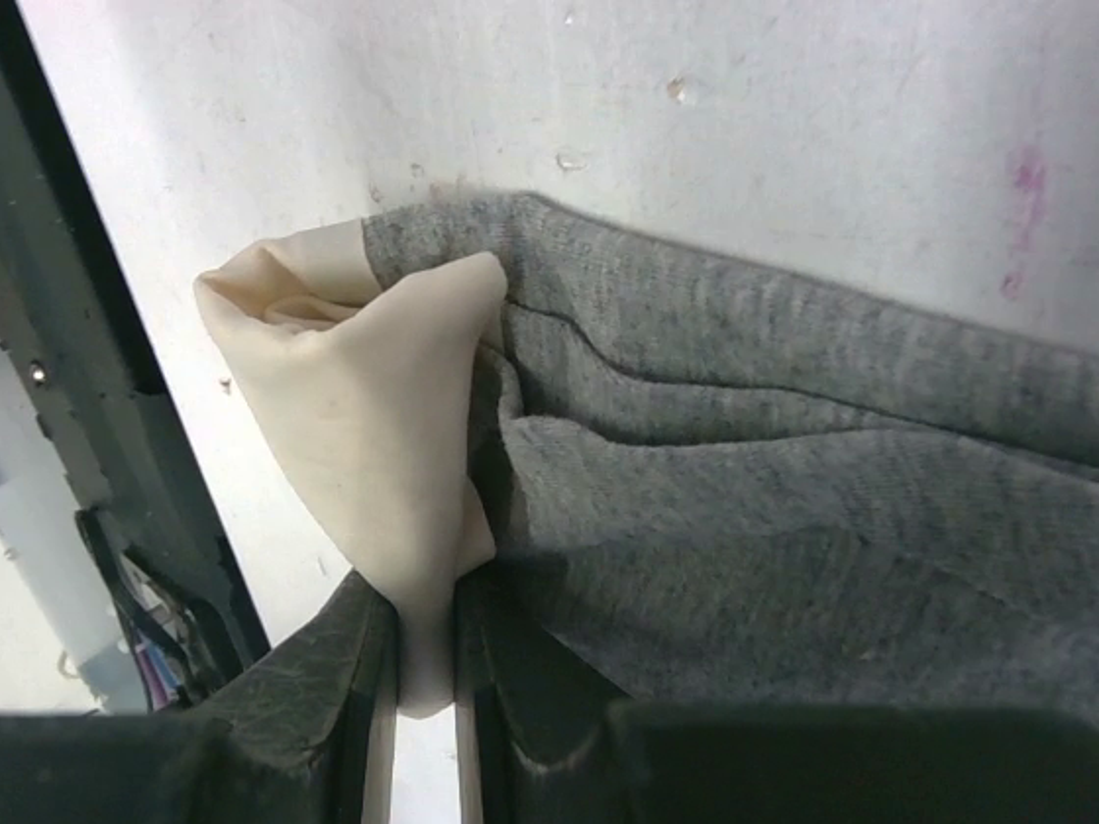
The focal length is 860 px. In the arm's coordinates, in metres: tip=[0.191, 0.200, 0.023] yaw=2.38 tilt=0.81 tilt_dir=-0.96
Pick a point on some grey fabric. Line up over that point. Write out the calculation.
Grey fabric: at (842, 499)
Spot straight below the gripper: (466, 543)
Error right in the picture ≈ 0.059 m
Error up in the picture ≈ 0.061 m
Picture right, in the arm's axes = (cos(yaw), sin(yaw)) = (cos(2.38), sin(2.38)) = (-0.724, 0.690)
Picture up, in the arm's axes = (-sin(yaw), cos(yaw)) = (-0.690, -0.724)
Move = error right × picture right + error up × picture up = 0.059 × (-0.724, 0.690) + 0.061 × (-0.690, -0.724) = (-0.085, -0.003) m
New position = tip + move = (0.191, 0.200) + (-0.085, -0.003) = (0.106, 0.197) m
Distance to move = √((-0.085)² + (-0.003)²) = 0.085 m
Already lined up (within 0.02 m)? 0.085 ≥ 0.02, so no
